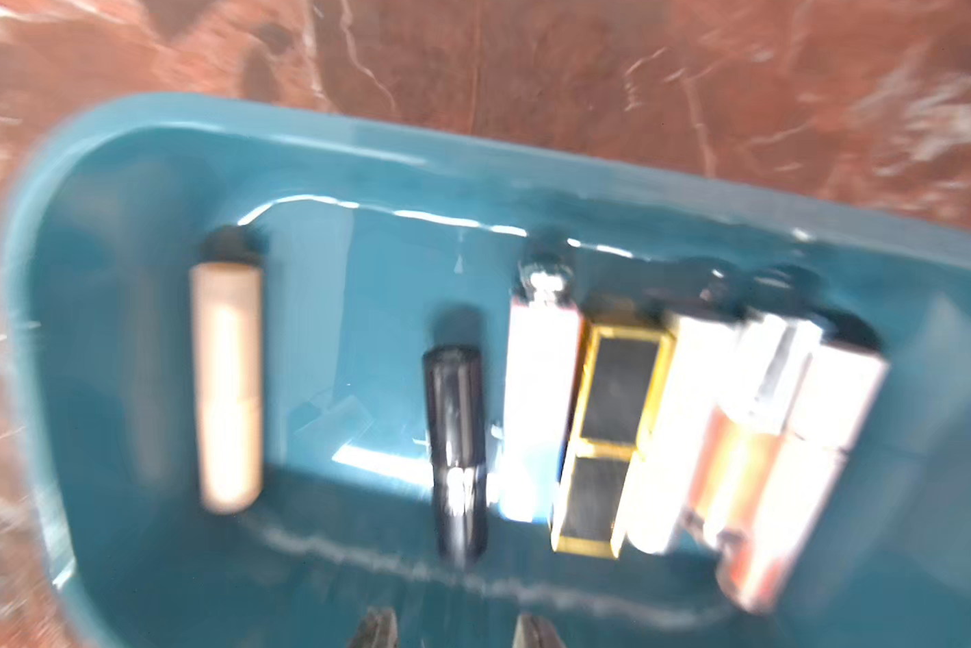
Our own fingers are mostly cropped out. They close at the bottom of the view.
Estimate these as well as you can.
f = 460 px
[request] If the hand keeps moving straight where it points, how far until the fingertips are level with the storage box at (350,300)?
a: 9.3 cm b: 6.3 cm c: 13.6 cm d: 19.9 cm
[reply] a
[request] Relative to the gripper's current aim, how far over and up or down is the storage box at (350,300)?
a: left: 3.8 cm, then down: 3.6 cm b: right: 3.8 cm, then up: 3.6 cm c: right: 3.8 cm, then down: 3.6 cm d: left: 3.8 cm, then up: 3.6 cm
[reply] d
